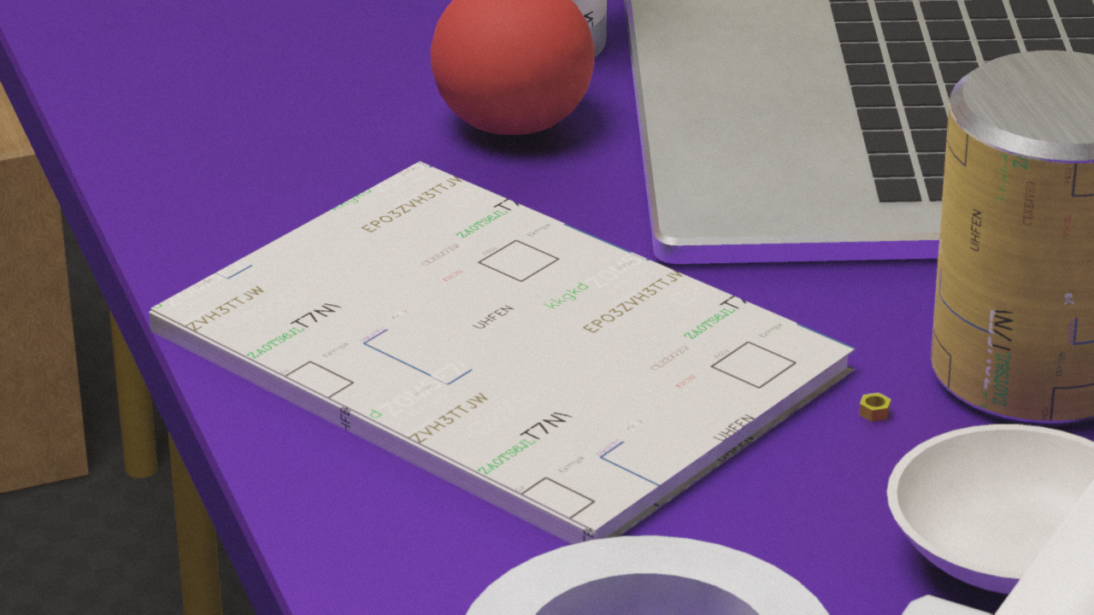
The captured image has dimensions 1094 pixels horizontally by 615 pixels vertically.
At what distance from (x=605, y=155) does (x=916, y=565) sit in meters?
0.287

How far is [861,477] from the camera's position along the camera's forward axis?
3.306ft

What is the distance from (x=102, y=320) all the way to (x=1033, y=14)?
5.434 ft

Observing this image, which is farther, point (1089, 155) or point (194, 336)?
point (194, 336)

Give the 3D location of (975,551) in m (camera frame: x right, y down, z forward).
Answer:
(0.137, 0.078, 0.965)

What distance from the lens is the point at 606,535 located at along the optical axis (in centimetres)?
97.8

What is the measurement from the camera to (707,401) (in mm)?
1030

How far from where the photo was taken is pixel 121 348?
251.8 cm

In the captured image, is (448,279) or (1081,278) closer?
(1081,278)

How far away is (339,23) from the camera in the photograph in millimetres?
1297

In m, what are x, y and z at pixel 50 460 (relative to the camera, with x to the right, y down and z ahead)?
(-0.421, 0.130, 2.564)

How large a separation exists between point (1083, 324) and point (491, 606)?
0.234m

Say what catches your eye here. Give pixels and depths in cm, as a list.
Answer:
- bowl (989,498): 98.8 cm
- nut (874,407): 103.4 cm

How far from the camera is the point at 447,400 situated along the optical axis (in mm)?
1032

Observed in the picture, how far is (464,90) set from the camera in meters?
1.182

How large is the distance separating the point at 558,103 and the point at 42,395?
141.7 cm

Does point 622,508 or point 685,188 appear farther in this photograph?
point 685,188

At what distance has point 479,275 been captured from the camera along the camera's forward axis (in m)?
1.101
